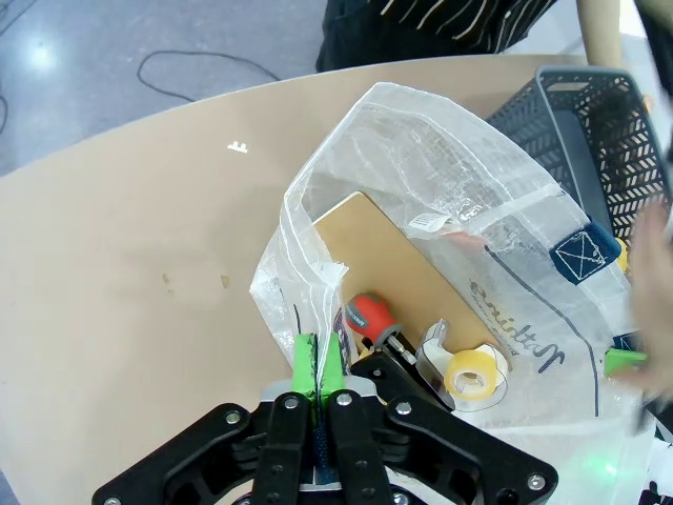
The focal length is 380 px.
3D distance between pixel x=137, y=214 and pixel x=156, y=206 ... 0.021 m.
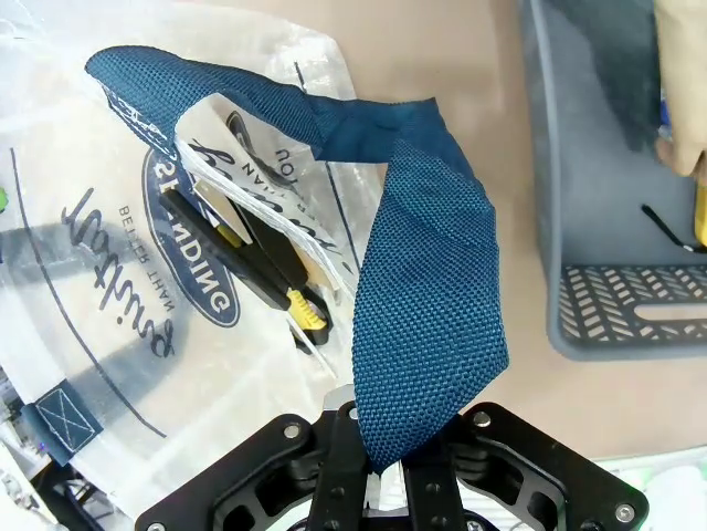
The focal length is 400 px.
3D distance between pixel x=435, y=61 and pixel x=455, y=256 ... 0.253 m.
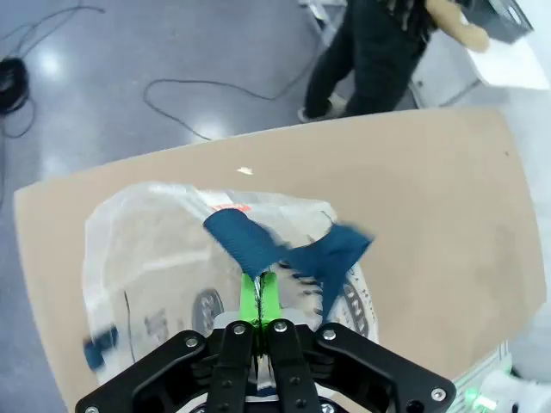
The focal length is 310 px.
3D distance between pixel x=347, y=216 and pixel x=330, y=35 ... 1.537 m.
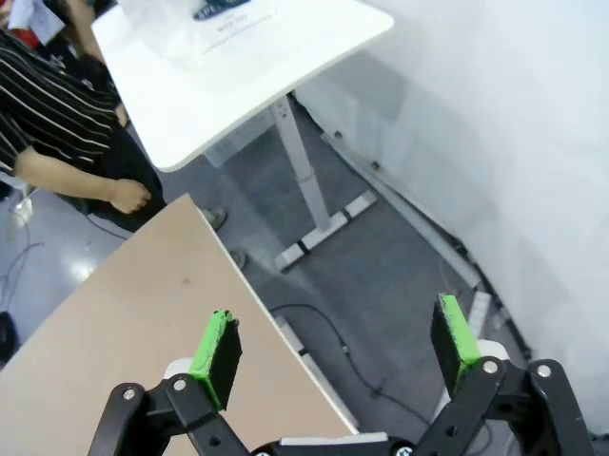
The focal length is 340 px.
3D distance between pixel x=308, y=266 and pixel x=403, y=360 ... 0.547 m.
